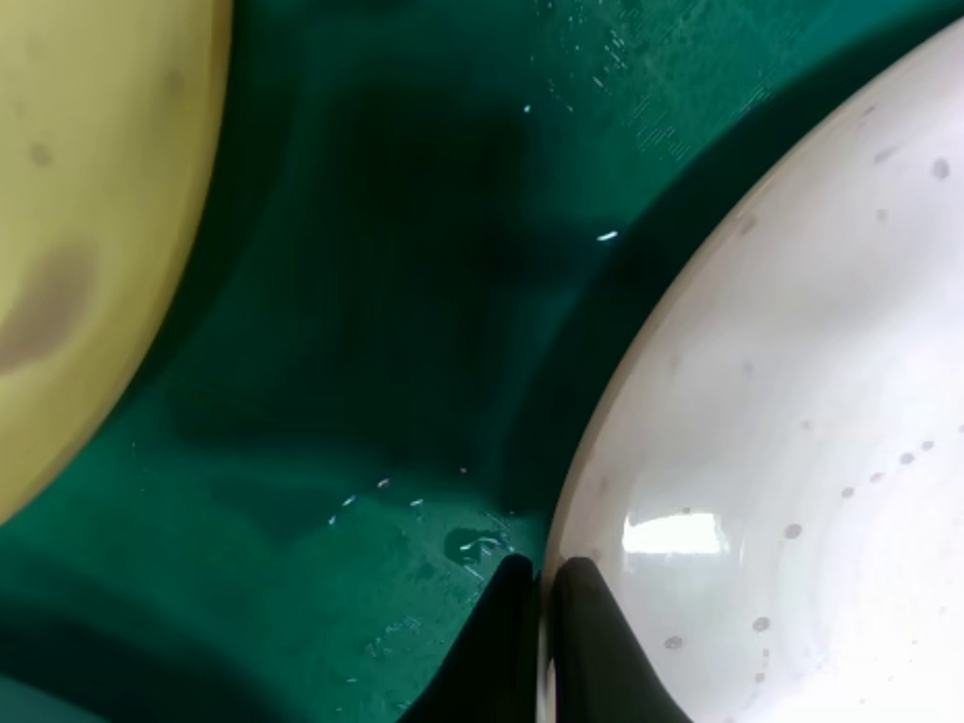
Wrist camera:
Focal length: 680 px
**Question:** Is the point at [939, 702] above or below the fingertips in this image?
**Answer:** below

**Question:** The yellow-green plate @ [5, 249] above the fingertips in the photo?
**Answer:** yes

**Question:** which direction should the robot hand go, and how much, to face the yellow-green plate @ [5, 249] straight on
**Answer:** 68 mm left, then 47 mm up

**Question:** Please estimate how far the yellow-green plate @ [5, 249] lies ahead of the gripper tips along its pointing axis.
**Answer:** roughly 11 mm

